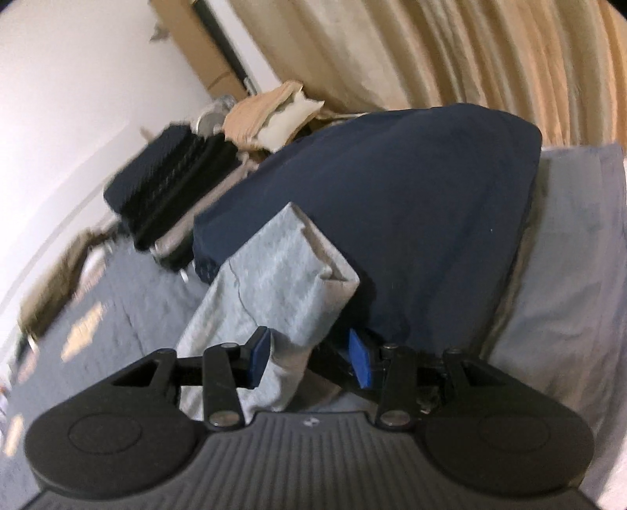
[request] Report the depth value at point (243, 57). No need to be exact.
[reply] 135 cm.
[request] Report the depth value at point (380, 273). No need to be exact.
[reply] 15 cm.
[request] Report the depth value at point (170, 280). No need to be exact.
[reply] 47 cm.
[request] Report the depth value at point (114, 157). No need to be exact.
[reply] 137 cm.
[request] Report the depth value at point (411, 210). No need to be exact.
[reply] 16 cm.
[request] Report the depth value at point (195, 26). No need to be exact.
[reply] 120 cm.
